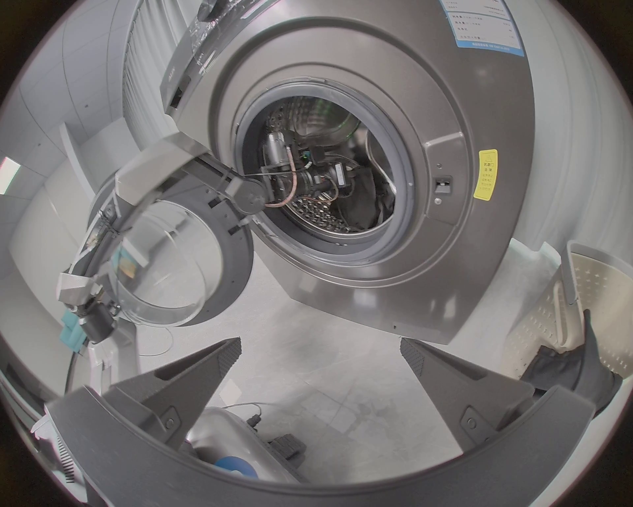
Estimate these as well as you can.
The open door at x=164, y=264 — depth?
33.3cm

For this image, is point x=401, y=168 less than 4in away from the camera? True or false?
False

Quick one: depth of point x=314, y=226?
43.0cm

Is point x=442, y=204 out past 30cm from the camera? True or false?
False

